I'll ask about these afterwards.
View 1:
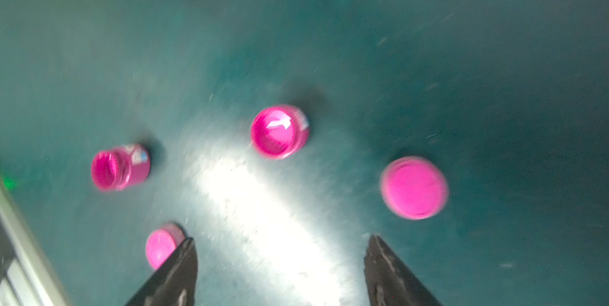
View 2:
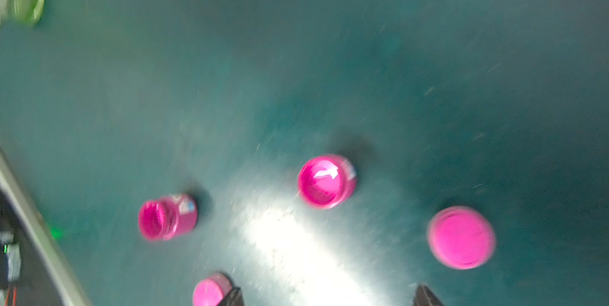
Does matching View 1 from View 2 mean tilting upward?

No

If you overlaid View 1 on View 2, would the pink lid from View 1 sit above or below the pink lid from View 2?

Above

